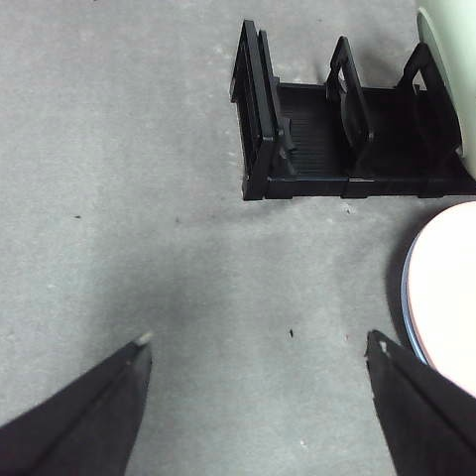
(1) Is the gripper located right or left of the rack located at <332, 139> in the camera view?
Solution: Left.
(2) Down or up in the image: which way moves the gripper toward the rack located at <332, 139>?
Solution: Up.
